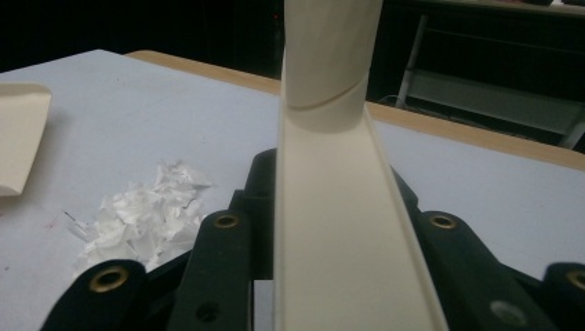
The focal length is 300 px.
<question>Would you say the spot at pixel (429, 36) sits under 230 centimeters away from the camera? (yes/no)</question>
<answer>Yes.</answer>
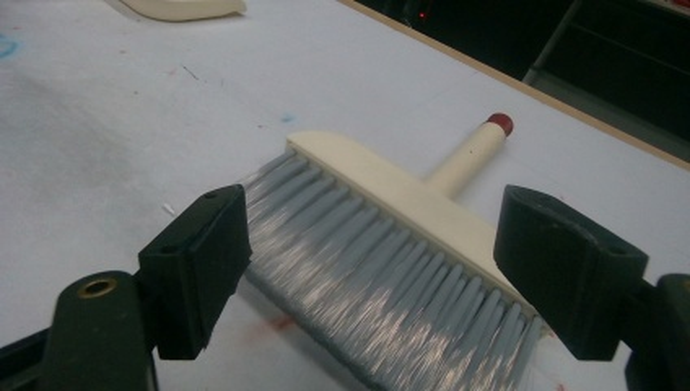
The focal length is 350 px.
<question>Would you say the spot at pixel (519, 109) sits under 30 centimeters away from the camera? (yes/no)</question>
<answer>No.</answer>
